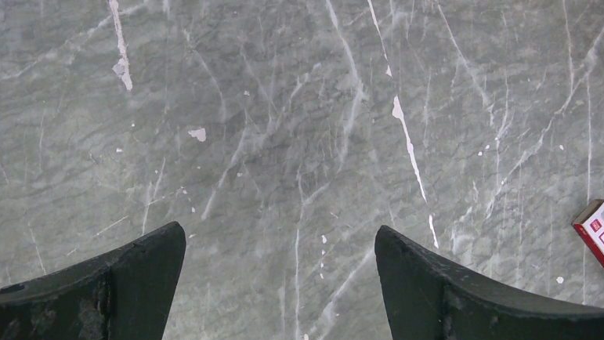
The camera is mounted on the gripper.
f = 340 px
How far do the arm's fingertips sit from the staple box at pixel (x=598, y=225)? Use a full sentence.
The distance separating the staple box at pixel (x=598, y=225) from the fingertips is 346 millimetres.

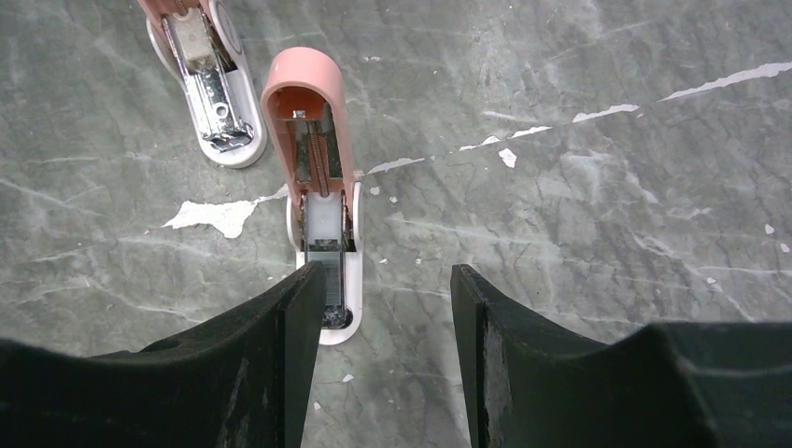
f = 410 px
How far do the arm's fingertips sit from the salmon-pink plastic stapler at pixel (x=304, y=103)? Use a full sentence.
The distance separating the salmon-pink plastic stapler at pixel (x=304, y=103) from the fingertips is 67 millimetres.

